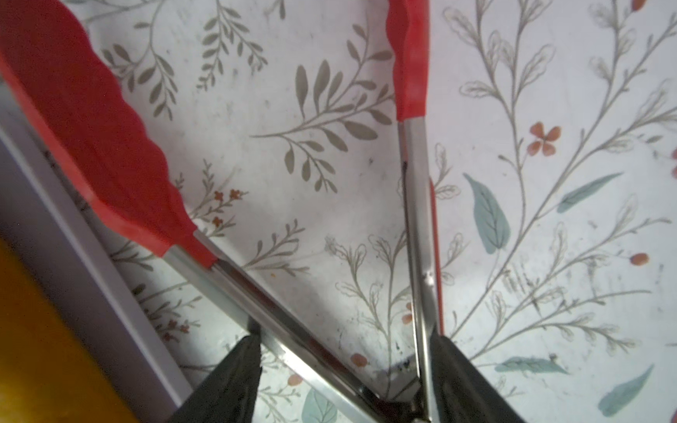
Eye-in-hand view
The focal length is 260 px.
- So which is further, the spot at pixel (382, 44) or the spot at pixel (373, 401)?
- the spot at pixel (373, 401)
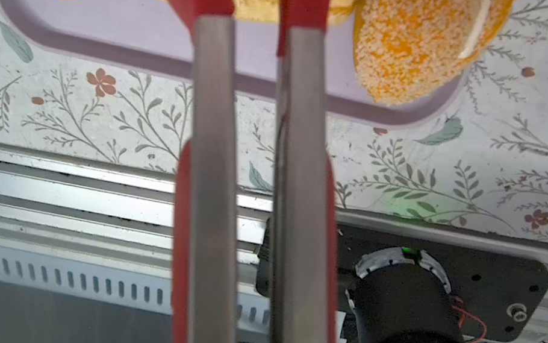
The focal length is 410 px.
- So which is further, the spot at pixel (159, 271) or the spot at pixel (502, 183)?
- the spot at pixel (159, 271)
